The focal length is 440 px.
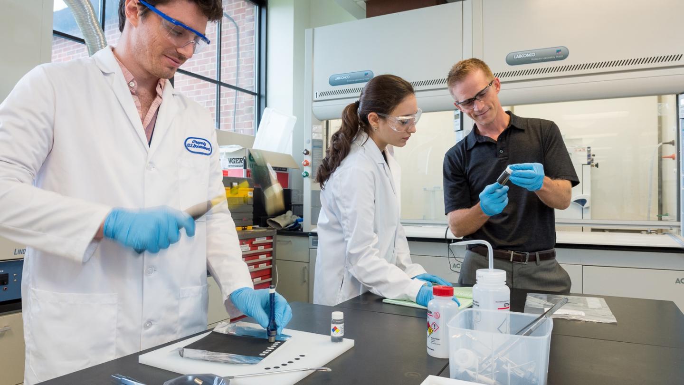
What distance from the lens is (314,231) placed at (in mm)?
3381

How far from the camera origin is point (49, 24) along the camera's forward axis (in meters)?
2.19

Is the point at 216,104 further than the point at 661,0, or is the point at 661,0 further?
the point at 216,104

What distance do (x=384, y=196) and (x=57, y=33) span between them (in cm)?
268

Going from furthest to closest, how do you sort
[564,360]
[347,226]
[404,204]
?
[404,204], [347,226], [564,360]

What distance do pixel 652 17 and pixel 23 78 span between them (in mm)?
3125

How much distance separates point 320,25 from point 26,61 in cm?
311

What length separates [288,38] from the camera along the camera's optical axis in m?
4.54

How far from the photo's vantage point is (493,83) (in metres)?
1.91

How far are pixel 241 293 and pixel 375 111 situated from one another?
96 centimetres

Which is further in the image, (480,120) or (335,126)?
(335,126)

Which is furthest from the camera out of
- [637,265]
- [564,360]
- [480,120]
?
[637,265]

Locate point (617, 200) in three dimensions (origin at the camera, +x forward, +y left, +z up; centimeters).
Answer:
(300, -188, -6)

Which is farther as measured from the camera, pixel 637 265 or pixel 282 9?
pixel 282 9

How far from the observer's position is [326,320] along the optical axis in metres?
1.17

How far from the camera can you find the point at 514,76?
2.91 meters

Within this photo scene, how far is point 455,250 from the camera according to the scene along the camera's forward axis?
2.85m

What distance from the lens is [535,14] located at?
9.35 ft

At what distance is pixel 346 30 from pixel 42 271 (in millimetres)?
2914

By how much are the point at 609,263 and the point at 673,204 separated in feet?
2.34

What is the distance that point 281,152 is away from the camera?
13.1 ft

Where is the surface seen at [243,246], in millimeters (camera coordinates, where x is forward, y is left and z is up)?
(3082, 686, -380)

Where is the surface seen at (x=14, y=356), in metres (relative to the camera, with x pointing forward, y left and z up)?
(1.85, 1.37, -0.69)
